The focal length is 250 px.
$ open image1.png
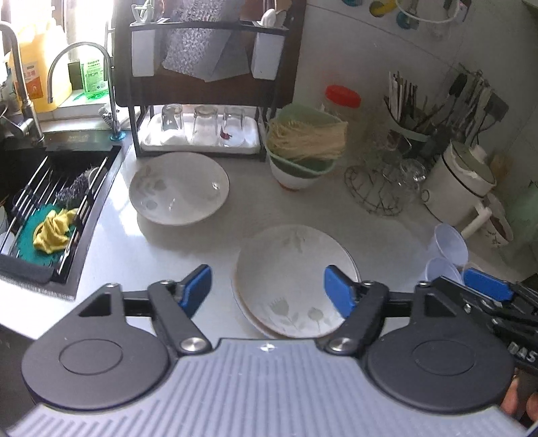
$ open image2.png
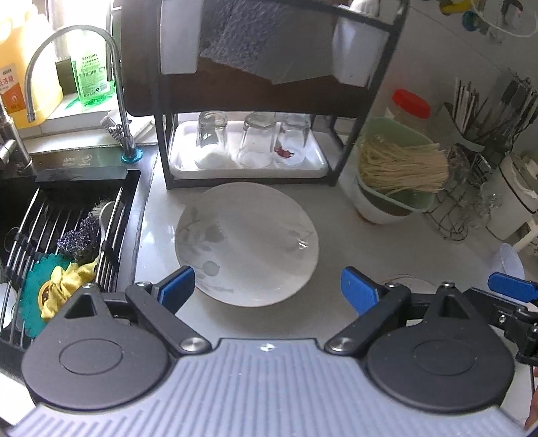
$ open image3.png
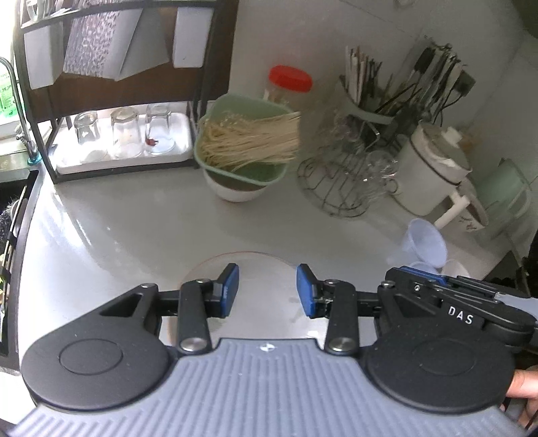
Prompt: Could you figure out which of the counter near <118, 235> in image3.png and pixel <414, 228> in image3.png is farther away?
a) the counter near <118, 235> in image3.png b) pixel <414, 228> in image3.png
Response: b

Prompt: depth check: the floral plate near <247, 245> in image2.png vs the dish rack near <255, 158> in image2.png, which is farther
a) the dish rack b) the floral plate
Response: a

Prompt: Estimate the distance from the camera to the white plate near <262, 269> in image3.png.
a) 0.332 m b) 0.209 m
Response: a

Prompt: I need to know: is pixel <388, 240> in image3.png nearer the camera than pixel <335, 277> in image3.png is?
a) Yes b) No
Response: b

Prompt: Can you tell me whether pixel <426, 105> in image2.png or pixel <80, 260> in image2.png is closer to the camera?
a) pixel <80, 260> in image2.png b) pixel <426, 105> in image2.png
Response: a

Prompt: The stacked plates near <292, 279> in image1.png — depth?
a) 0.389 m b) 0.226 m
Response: a

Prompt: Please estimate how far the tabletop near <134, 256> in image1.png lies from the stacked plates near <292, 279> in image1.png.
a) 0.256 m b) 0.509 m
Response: a

